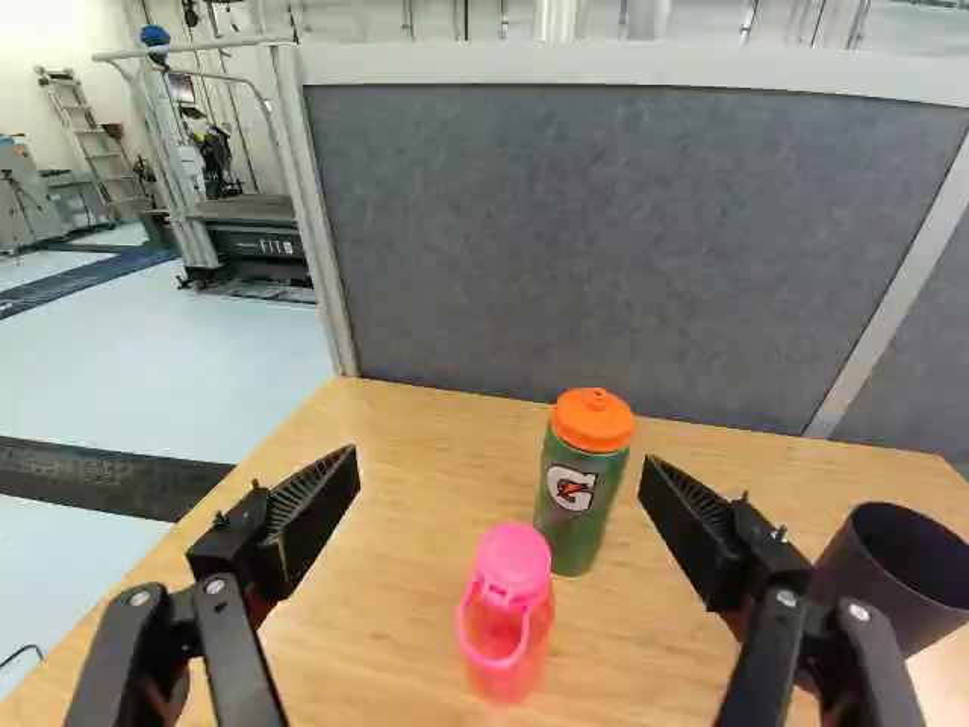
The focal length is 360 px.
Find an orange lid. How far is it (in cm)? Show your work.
Location: (594, 420)
Opposite edges: (550, 420), (633, 420)
Apparent size = 633 − 550 = 83 px
Actual size ≈ 6.9 cm
Distance from the camera = focal length × actual size / apparent size = 360 × 6.9 / 83 = 29.9 cm
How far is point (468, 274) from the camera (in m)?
0.582
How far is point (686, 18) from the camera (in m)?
4.582
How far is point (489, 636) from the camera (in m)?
0.234
